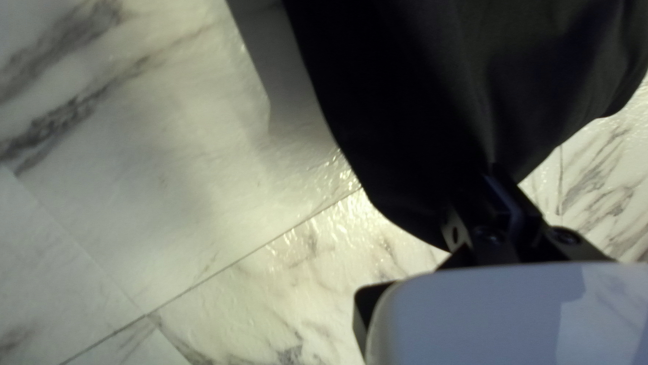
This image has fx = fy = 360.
The camera sees the spot at pixel (554, 326) at a depth of 69 mm.
In the real scene, the spot at pixel (306, 270) and the spot at pixel (554, 326) are separated by 168 mm, point to point.
The straight-line distance between the spot at pixel (327, 65) and the spot at pixel (16, 322) is 180 mm.
In this image, the depth of the spot at pixel (41, 172) is roughly 149 mm.
